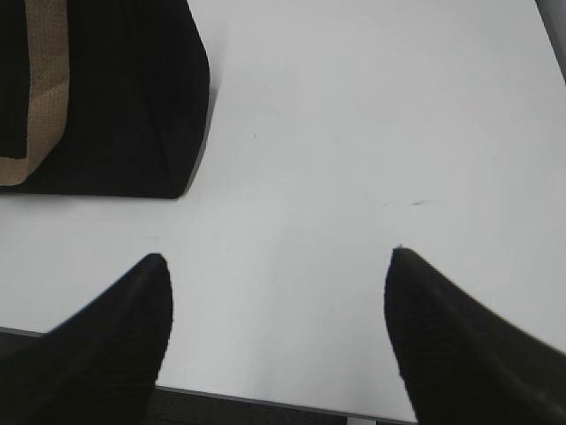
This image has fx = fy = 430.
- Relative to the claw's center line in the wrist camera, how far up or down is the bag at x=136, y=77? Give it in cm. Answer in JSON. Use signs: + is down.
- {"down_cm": -2.4}
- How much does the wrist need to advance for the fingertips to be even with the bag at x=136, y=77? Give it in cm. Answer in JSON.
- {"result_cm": 20.8}
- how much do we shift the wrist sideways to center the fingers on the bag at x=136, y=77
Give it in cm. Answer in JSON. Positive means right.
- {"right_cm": -9.4}
